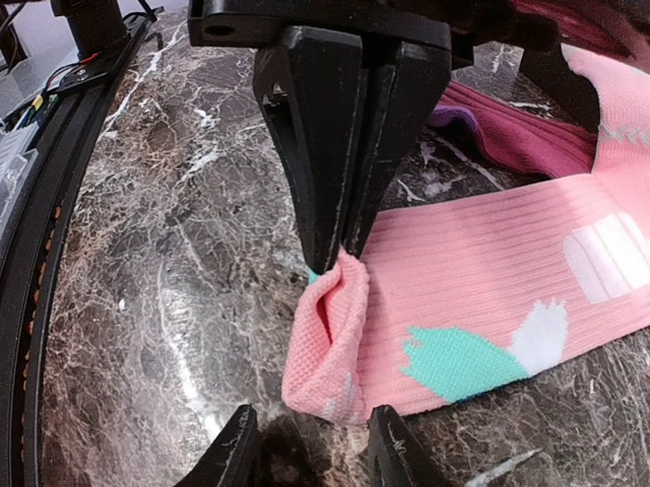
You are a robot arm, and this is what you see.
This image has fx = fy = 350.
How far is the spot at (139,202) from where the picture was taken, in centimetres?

16.6 cm

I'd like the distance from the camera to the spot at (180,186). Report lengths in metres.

0.171 m

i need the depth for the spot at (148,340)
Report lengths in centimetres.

12.1 cm

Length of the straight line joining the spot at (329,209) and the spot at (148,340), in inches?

3.3 in

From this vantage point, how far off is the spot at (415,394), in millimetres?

100 mm

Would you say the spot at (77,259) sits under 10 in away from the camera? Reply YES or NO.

YES

